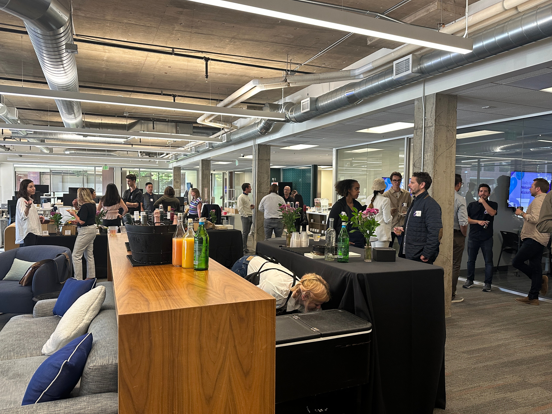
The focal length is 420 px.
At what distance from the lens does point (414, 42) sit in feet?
10.7

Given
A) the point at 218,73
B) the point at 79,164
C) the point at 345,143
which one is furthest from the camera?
the point at 79,164

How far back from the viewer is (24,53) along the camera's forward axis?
21.3 ft

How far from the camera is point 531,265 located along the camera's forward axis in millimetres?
5614

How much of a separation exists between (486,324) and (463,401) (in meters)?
2.03

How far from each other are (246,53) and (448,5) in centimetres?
289

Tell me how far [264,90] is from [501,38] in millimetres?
5361

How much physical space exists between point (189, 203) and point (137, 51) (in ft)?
15.3

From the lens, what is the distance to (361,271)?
2.59m

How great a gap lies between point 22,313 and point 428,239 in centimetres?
418

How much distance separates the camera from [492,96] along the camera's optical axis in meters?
5.36

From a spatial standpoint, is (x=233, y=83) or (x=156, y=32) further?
(x=233, y=83)

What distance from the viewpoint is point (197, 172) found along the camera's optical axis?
24.5 metres

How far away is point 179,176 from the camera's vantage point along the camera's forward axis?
75.0 ft

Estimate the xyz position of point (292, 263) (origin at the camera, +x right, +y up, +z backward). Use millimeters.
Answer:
(135, -457, -3408)

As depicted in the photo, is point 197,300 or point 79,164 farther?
point 79,164

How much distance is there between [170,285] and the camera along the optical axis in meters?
1.81

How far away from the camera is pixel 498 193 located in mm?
6683

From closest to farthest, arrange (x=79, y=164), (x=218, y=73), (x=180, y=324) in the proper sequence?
(x=180, y=324), (x=218, y=73), (x=79, y=164)

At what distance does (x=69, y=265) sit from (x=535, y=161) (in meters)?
6.46

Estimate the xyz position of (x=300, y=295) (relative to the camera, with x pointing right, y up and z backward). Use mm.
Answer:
(157, -560, -2656)

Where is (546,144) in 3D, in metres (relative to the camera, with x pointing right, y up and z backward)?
(3.90, 0.89, -5.98)

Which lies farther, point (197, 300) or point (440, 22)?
point (440, 22)
